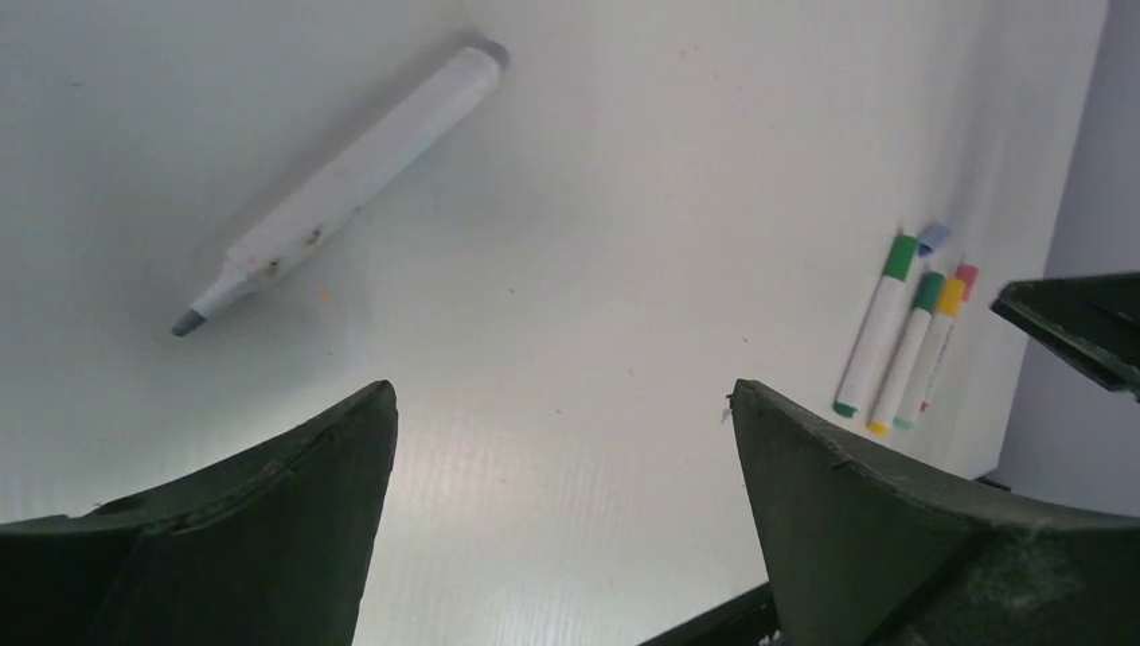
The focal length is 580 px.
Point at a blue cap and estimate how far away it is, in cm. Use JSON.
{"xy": [936, 234], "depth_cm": 39.7}
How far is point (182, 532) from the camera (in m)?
0.066
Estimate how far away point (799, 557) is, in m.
0.106
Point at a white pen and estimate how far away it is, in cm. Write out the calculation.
Location: (315, 211)
Edge pixels: (172, 333), (504, 48)
Size in the image = sqrt((504 - 172)^2 + (333 - 48)^2) = 438 px
True size: about 11.8 cm
Depth = focal length * true size / size in the image = 580 * 11.8 / 438 = 15.6 cm
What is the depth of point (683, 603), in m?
0.290
